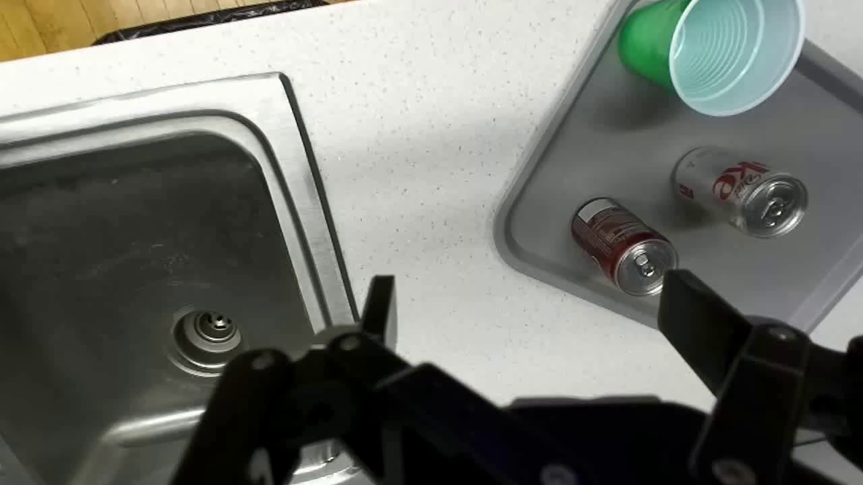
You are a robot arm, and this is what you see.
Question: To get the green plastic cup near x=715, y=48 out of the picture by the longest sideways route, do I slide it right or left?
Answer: Left

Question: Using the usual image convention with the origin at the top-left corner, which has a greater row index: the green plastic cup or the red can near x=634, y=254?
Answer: The red can

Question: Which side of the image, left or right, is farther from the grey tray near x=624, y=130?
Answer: Left

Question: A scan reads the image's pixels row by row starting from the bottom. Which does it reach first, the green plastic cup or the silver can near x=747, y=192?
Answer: The silver can

